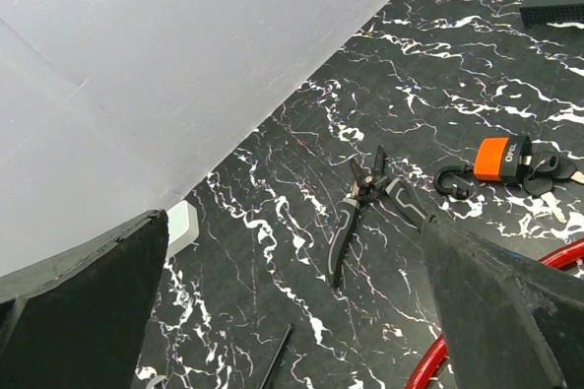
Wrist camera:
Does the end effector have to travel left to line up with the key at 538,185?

Nope

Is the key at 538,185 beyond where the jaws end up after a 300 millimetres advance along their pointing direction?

Nope

